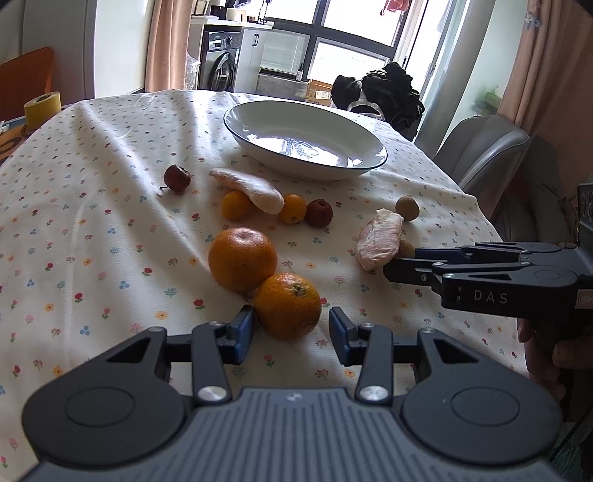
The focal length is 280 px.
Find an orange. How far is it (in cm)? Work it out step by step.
Location: (241, 256)
Edge pixels: (210, 250), (275, 269)
Size in pixels = √((275 − 210)² + (269 − 250)²) = 68 px
True size ≈ 4.2 cm
Depth = focal length × true size / size in pixels = 280 × 4.2 / 68 = 17.3 cm
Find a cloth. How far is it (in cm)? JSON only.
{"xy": [103, 255], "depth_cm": 17.1}
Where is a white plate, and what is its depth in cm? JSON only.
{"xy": [303, 141], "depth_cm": 36.5}
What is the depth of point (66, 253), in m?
0.16
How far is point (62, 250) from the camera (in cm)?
16.2
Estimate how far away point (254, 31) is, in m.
1.81
